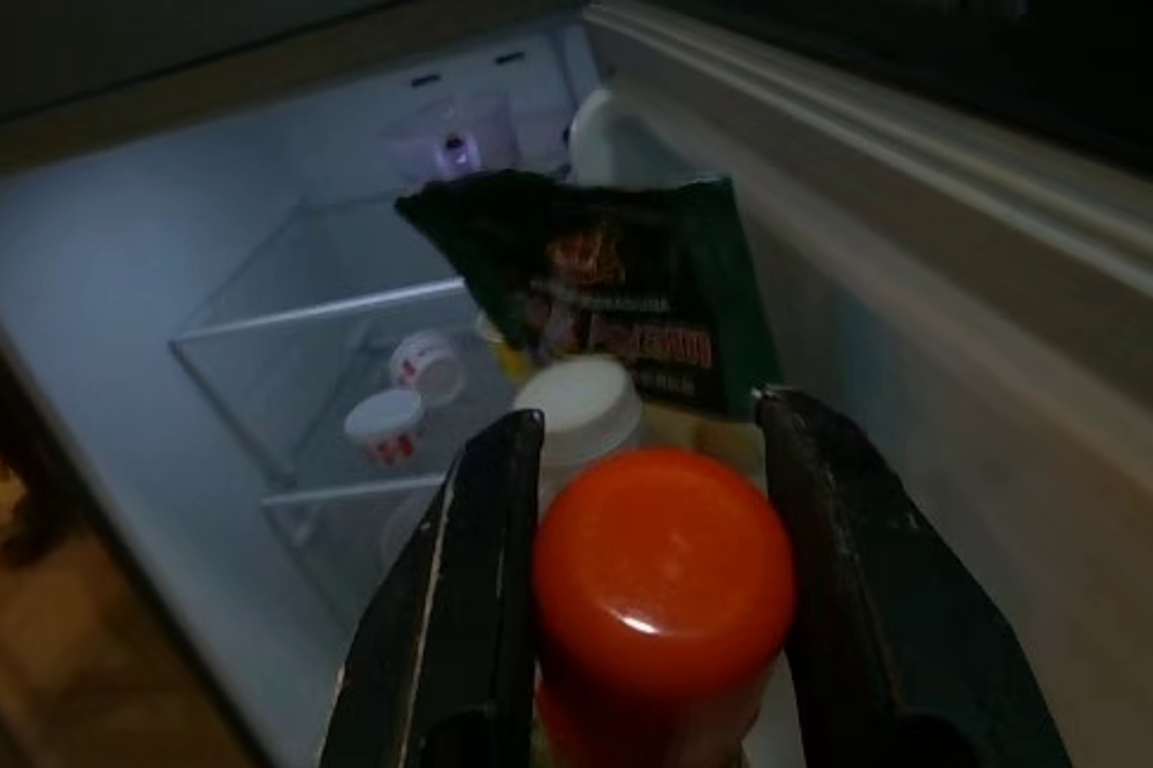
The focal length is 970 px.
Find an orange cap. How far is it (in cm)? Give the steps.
Position in the image: (662, 564)
Endpoints: (533, 576), (792, 576)
Apparent size = 792 - 533 = 259 px
Physical size ≈ 2.2 cm
Distance = focal length × physical size / apparent size = 970 × 2.2 / 259 = 8.2 cm
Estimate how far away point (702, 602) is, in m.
0.078
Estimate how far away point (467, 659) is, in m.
0.070
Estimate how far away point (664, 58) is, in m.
0.301
